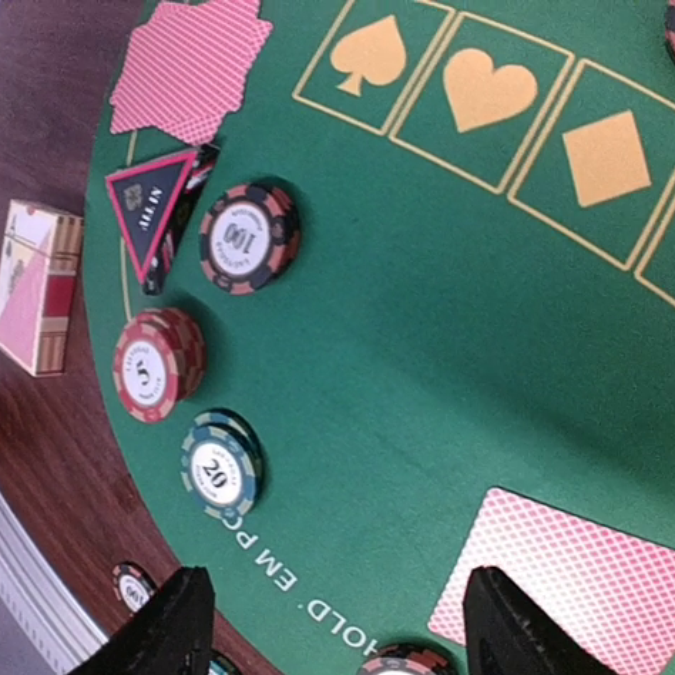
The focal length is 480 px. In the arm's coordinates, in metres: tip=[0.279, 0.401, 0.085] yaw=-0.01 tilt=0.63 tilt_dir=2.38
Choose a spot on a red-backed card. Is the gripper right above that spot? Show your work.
Red-backed card: pixel (628, 597)
Where the gripper would land: (433, 501)
Gap right in the picture ≈ 0.070 m
Gap up in the picture ≈ -0.031 m
Picture right, in the arm's axes = (cos(yaw), sin(yaw)) = (cos(-0.01), sin(-0.01)) = (1.000, -0.010)
Picture up, in the arm's axes = (-sin(yaw), cos(yaw)) = (0.010, 1.000)
Move = gap right · picture right + gap up · picture up = 0.070 · (1.000, -0.010) + (-0.031) · (0.010, 1.000) = (0.070, -0.032) m
Target = tip + move = (0.279, 0.401) + (0.070, -0.032) = (0.349, 0.369) m
Distance to move = √(0.070² + (-0.032)²) = 0.077 m
Lined up (within 0.02 m)? 0.077 ≥ 0.02, so no
